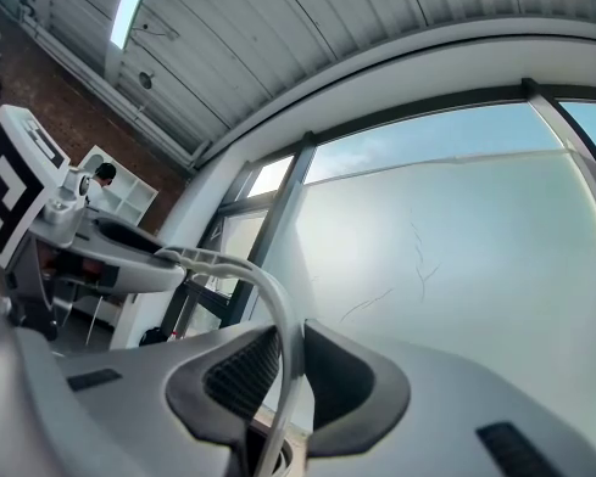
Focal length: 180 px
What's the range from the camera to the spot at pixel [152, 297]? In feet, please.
4.1
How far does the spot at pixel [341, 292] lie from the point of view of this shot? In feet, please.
2.4
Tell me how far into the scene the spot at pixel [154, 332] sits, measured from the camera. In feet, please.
3.8
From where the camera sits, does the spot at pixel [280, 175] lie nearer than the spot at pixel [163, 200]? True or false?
true
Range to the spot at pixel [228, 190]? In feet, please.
5.9
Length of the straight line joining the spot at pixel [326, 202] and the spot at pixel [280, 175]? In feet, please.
2.2
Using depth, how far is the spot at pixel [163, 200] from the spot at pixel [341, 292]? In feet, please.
8.3
